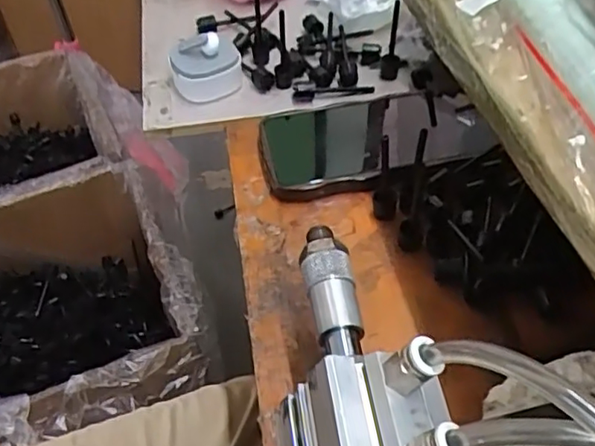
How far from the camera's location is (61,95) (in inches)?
39.97

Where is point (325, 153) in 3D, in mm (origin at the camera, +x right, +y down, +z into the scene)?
(21, -54, 484)

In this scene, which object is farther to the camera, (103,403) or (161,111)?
(103,403)

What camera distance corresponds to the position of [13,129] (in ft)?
3.383

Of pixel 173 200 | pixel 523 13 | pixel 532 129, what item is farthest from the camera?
pixel 173 200

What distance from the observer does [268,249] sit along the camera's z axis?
0.379 m

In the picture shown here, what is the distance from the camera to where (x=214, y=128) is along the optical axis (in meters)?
0.469

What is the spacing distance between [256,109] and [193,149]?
2.992ft

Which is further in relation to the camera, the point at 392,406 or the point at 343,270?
the point at 343,270

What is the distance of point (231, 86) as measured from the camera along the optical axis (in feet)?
1.551

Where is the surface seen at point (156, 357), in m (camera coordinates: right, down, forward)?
(-0.150, 0.143, 0.620)

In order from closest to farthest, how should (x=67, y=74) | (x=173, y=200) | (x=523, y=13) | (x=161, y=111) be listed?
1. (x=523, y=13)
2. (x=161, y=111)
3. (x=173, y=200)
4. (x=67, y=74)

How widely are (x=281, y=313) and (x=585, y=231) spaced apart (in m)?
0.182

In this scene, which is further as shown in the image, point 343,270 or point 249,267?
point 249,267

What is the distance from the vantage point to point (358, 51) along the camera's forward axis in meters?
0.503

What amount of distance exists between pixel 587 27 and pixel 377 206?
16.5 centimetres

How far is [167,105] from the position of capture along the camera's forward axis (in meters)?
0.478

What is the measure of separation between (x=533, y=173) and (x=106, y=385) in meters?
0.499

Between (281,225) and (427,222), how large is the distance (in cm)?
9.1

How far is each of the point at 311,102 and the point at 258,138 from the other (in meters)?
0.058

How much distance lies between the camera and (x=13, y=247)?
819mm

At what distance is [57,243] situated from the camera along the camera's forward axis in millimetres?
842

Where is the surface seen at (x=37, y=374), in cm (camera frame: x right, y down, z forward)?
(-32.7, 19.1, 72.2)
